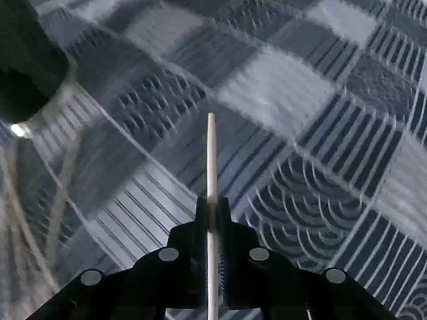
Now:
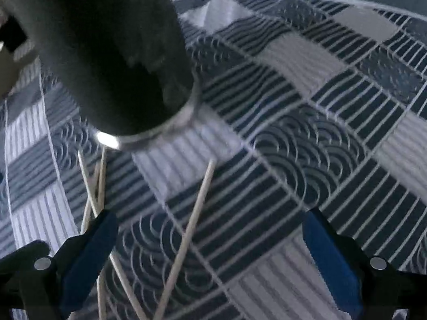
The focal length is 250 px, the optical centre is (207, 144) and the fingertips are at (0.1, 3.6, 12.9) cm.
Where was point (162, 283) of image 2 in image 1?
[51, 229]
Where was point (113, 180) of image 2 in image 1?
[22, 161]
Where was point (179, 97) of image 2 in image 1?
[51, 83]
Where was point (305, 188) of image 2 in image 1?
[144, 135]
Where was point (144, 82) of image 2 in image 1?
[19, 78]
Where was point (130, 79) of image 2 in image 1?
[9, 79]
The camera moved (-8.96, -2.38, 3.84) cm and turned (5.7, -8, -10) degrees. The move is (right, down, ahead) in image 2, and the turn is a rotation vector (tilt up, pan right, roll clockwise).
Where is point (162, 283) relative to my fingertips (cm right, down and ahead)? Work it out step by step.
Same point in image 1: (51, 229)
Lens distortion: too large to triangulate
Estimated depth ≈ 14.4 cm
Right of the camera ≈ -3.0 cm
Down from the camera ≈ 9.1 cm
Offset = (right, down, depth) - fingertips = (-3.0, 9.1, 14.4) - (0.1, 3.6, 12.9) = (-3.1, 5.5, 1.5) cm
If I closed now, would that point be between the fingertips? no
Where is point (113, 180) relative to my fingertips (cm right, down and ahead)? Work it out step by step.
Same point in image 1: (22, 161)
Lens distortion: too large to triangulate
Estimated depth ≈ 19.4 cm
Right of the camera ≈ -7.7 cm
Down from the camera ≈ 3.0 cm
Offset = (right, down, depth) - fingertips = (-7.7, 3.0, 19.4) - (0.1, 3.6, 12.9) = (-7.8, -0.6, 6.5) cm
If I closed now, would that point be between the fingertips? no
